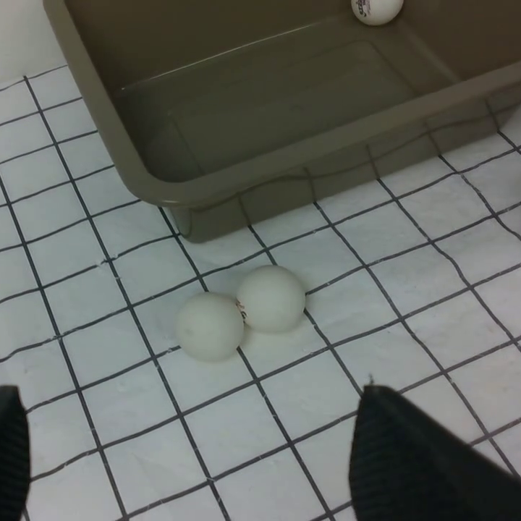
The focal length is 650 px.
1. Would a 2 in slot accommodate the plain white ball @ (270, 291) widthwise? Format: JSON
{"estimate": true}
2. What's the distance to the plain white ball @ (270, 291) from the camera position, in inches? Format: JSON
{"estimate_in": 14.5}
